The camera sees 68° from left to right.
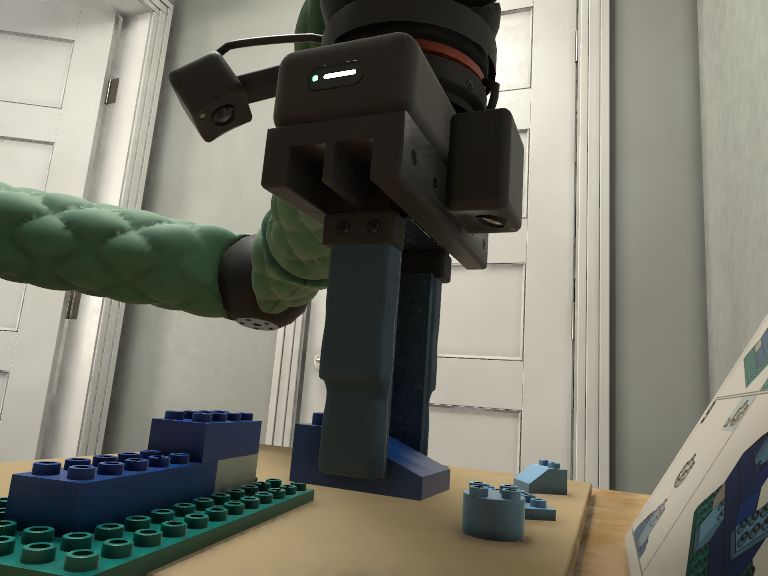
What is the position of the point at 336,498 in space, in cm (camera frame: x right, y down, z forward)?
(-3.0, 13.2, 35.8)

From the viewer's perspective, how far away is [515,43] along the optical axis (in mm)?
1565

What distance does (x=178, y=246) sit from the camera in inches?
24.94

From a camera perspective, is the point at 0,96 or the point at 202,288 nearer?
the point at 202,288

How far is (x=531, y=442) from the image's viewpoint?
133.3 centimetres

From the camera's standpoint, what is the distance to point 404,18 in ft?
0.640

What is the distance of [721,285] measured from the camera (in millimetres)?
1100

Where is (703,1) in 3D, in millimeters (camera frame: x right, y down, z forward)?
(729, -654, 1306)

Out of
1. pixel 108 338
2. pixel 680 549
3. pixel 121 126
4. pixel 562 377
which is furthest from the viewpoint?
pixel 121 126

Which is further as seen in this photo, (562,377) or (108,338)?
(108,338)

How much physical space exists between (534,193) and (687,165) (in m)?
0.348

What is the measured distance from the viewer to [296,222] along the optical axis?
1.451ft

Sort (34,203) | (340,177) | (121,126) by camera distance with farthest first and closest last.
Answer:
1. (121,126)
2. (34,203)
3. (340,177)

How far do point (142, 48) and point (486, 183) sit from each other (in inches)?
80.41

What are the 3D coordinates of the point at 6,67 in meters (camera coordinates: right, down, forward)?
(-1.217, -0.711, 1.845)

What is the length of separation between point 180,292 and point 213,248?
0.063m

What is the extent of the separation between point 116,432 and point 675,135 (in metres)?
1.747

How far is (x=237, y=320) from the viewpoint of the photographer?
0.669m

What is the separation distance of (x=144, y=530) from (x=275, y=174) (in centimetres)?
13.8

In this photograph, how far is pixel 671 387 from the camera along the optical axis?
124.4 centimetres

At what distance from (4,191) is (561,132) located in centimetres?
123.9

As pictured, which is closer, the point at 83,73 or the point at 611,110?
the point at 611,110

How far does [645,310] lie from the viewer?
4.245ft
